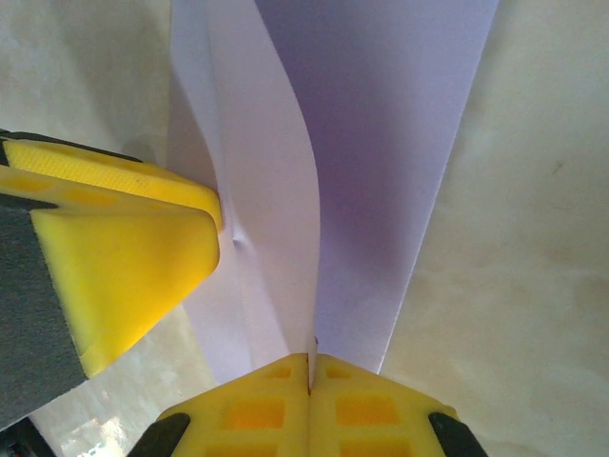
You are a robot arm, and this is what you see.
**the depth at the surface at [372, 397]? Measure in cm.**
7.0 cm.

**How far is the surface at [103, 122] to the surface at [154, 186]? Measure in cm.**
6.6 cm.

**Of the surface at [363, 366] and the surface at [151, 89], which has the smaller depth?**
The surface at [363, 366].

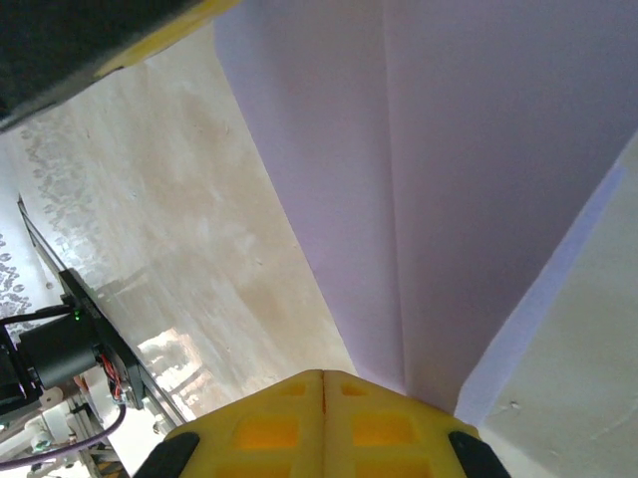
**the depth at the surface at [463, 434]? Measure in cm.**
6.3 cm.

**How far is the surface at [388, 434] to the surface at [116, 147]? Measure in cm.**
19.2 cm.

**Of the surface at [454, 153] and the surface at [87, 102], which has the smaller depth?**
The surface at [454, 153].

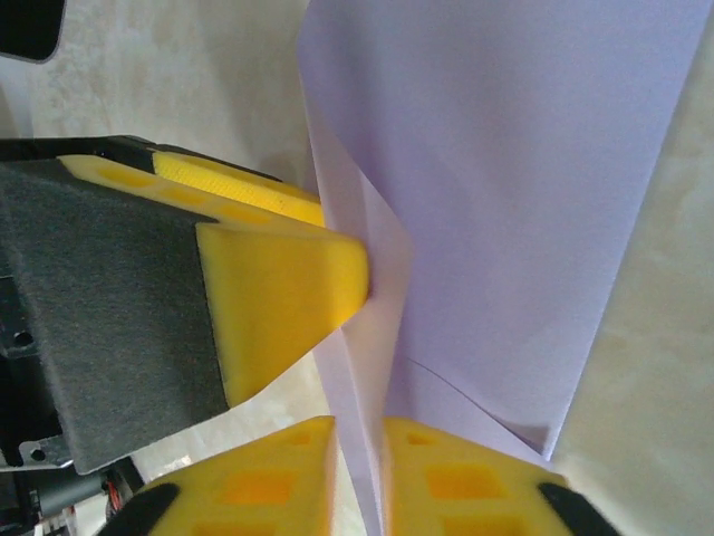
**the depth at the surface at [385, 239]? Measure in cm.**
11.7 cm.

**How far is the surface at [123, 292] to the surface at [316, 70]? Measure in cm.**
9.0 cm.

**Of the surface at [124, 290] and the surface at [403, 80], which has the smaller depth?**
The surface at [124, 290].

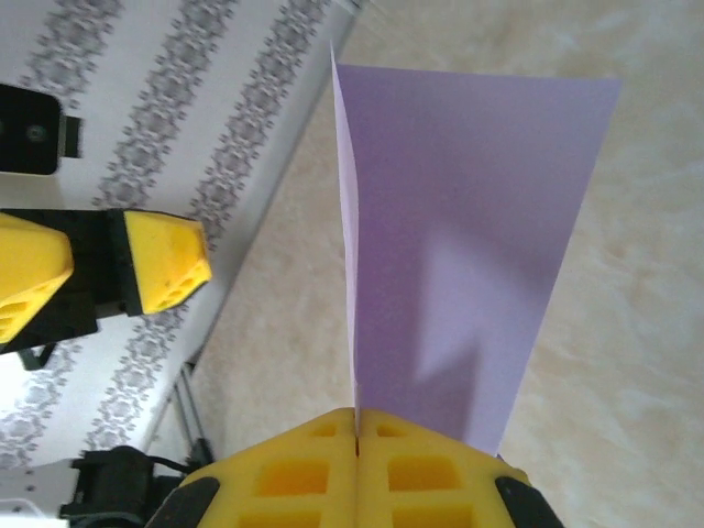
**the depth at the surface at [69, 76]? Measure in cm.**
61.0 cm.

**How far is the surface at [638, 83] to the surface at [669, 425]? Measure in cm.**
20.5 cm.

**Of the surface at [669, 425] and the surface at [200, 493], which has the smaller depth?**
The surface at [200, 493].

